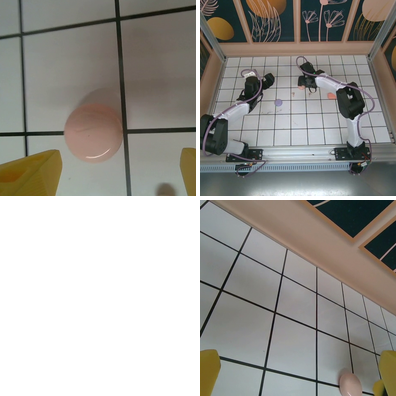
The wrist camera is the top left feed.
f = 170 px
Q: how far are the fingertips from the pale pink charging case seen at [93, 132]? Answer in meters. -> 0.043 m
